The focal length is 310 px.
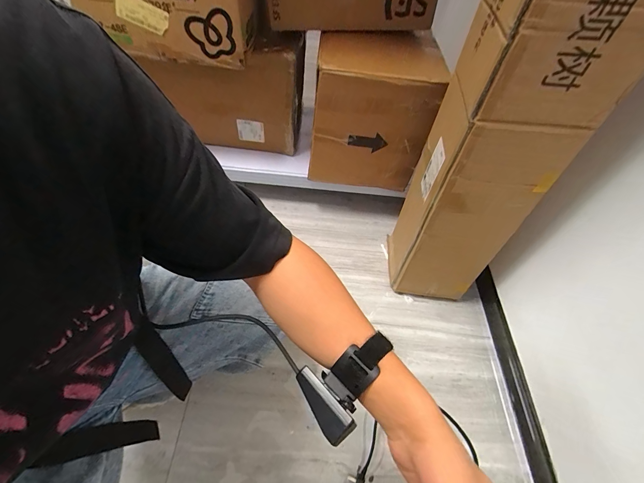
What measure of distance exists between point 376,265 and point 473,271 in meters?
0.283

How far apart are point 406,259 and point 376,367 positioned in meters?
0.562

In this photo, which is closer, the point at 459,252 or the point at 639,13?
the point at 639,13

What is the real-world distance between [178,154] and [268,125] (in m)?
0.740

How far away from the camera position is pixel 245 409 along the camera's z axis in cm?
70.9

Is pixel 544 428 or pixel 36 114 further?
pixel 544 428

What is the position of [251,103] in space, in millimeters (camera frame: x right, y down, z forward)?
(-202, -396, 876)

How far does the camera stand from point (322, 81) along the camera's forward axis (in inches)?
27.72

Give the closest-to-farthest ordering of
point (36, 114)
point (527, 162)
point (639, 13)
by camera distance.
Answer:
point (36, 114) → point (639, 13) → point (527, 162)

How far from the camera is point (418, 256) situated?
2.534ft

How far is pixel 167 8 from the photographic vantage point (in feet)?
2.012

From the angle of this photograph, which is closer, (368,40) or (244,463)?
(244,463)

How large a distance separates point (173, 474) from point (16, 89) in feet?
2.344

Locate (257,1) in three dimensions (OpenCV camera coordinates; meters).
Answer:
(-0.151, -0.565, 0.719)

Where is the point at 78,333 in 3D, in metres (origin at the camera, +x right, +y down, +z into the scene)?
(-0.196, 0.074, 0.246)

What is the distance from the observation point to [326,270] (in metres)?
0.321

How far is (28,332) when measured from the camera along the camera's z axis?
0.211m

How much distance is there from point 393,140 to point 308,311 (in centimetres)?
64.4

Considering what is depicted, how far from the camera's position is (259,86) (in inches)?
32.86

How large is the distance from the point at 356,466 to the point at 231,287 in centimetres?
48.0

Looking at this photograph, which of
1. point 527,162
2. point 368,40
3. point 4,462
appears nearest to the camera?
point 4,462

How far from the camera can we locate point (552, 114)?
0.471 m

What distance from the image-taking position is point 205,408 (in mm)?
694
